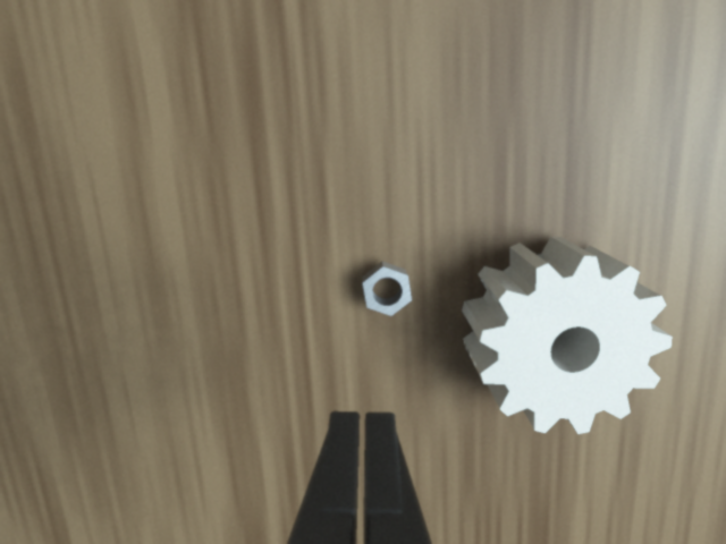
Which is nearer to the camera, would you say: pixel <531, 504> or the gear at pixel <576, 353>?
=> The gear at pixel <576, 353>
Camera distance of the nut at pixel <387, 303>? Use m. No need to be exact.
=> Approx. 0.16 m
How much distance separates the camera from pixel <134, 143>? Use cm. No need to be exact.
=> Approx. 15 cm
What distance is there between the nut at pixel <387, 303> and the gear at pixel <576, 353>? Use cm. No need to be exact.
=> Approx. 5 cm
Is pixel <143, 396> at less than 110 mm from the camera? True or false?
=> False
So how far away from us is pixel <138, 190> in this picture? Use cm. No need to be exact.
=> Approx. 15 cm
